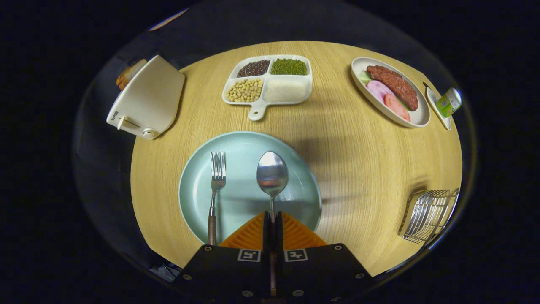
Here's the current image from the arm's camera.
**Where along the depth axis is the pale green plate @ (198, 190), counting from the camera (mm)? Reply in plain English.**
About 193mm.

**Which has the lower depth value, the spot at pixel (284, 243) or the spot at pixel (236, 96)? Reply in plain English.**
The spot at pixel (284, 243) is closest.

**The spoon @ (272, 173) is less than 300mm from camera, true? True or false?**
true

**Need depth of the fork @ (217, 177) from the camera. I need it in mm. Reply in plain English.**
193mm from the camera.

**Which object lies further away from the lens, the spot at pixel (340, 76) or the spot at pixel (306, 216)? Reply in plain English.**
The spot at pixel (340, 76) is more distant.

**How much distance separates the camera from the spot at pixel (309, 242) (mm)? Reply in plain English.**
Approximately 79mm.

**How far is the spot at pixel (338, 215) from me, looking through this camera (mm)? Reply in plain English.**
Roughly 164mm from the viewpoint.

**So how far away from us is the spot at pixel (254, 58) in this picture (mm)? Reply in plain English.**
238mm.

